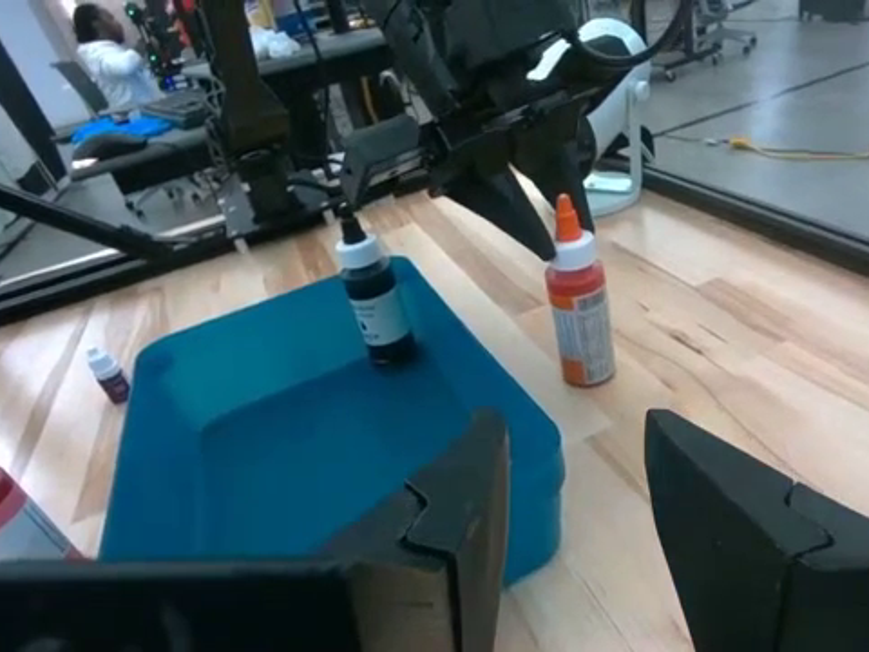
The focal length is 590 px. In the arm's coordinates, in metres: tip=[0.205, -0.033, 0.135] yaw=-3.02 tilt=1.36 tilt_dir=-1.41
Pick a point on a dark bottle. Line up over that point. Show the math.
Dark bottle: pixel (368, 274)
Spot straight below the gripper: below the picture
Error right in the picture ~ -0.127 m
Error up in the picture ~ 0.265 m
Picture right, in the arm's axes = (cos(yaw), sin(yaw)) = (cos(-3.02), sin(-3.02)) = (-0.993, -0.121)
Picture up, in the arm's axes = (-sin(yaw), cos(yaw)) = (0.121, -0.993)
Move = error right * picture right + error up * picture up = -0.127 * (-0.993, -0.121) + 0.265 * (0.121, -0.993) = (0.158, -0.248) m
Goal = tip + move = (0.205, -0.033) + (0.158, -0.248) = (0.363, -0.281) m
Distance to move = sqrt(0.158**2 + (-0.248)**2) = 0.294 m
Lined up to begin with (within 0.02 m)? 0.294 >= 0.02, so no
